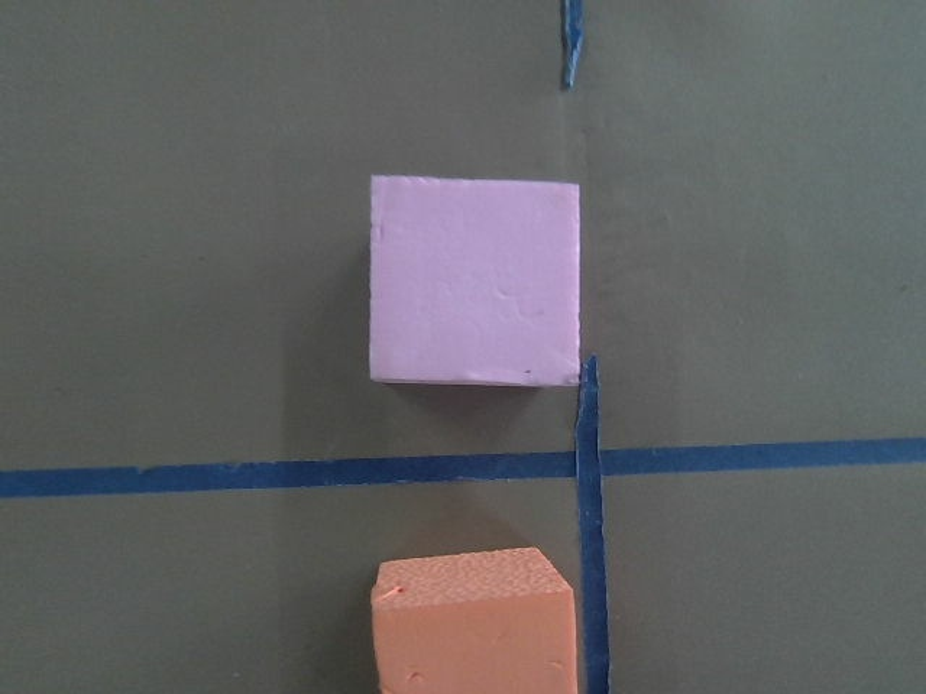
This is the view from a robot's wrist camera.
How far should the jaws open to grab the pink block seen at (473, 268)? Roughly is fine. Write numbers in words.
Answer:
six centimetres
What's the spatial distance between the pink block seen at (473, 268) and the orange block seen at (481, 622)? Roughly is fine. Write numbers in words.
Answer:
ten centimetres
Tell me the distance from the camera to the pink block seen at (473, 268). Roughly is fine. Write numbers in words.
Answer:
twenty centimetres
